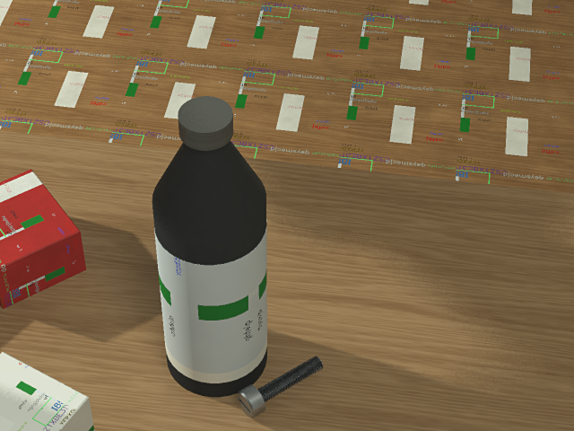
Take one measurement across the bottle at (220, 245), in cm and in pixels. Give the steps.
Real size ~ 6.5 cm
Endpoints: (156, 247), (266, 245)
Apparent size = sqrt((266 - 156)**2 + (247 - 245)**2) = 110 px
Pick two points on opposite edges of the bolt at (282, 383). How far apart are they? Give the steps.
Real size ~ 6.1 cm
Endpoints: (240, 407), (321, 361)
Apparent size = sqrt((321 - 240)**2 + (407 - 361)**2) = 93 px
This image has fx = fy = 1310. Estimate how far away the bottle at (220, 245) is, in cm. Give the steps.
Distance from the camera = focal length * real size / apparent size = 1310 * 6.5 / 110 = 77.4 cm
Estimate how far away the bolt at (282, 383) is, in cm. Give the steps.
Distance from the camera = focal length * real size / apparent size = 1310 * 6.1 / 93 = 85.9 cm
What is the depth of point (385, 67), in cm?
207.7
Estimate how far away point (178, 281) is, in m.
0.769
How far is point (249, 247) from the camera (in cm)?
75.4
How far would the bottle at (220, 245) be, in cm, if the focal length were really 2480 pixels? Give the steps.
Distance from the camera = focal length * real size / apparent size = 2480 * 6.5 / 110 = 146.5 cm
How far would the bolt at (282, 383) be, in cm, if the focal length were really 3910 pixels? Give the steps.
Distance from the camera = focal length * real size / apparent size = 3910 * 6.1 / 93 = 256.5 cm
